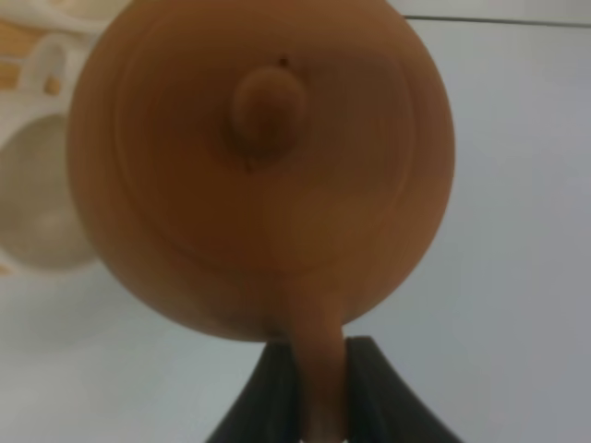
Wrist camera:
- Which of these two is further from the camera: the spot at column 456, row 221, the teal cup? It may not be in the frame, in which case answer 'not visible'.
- not visible
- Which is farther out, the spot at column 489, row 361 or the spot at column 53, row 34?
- The spot at column 489, row 361
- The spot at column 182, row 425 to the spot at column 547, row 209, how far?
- Approximately 0.236 m
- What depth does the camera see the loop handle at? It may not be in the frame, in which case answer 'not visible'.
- Approximately 0.102 m
